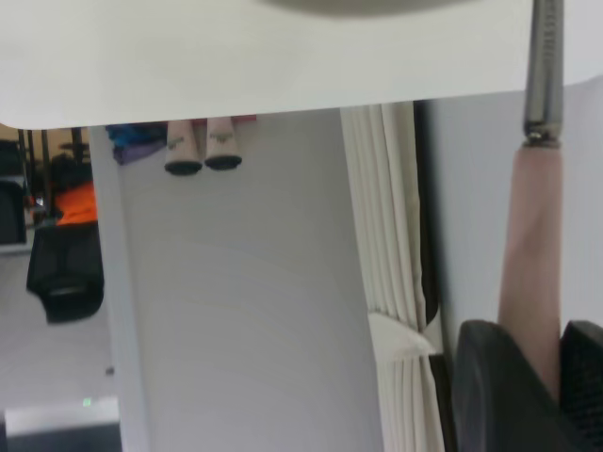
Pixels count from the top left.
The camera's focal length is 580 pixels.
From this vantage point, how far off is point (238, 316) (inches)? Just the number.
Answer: 58.9
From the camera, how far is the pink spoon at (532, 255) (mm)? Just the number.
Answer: 123
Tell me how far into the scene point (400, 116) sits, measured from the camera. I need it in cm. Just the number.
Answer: 114.1
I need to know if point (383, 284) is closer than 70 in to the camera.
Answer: Yes
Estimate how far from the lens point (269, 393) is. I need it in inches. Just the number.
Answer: 58.9
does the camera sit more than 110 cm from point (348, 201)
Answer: Yes
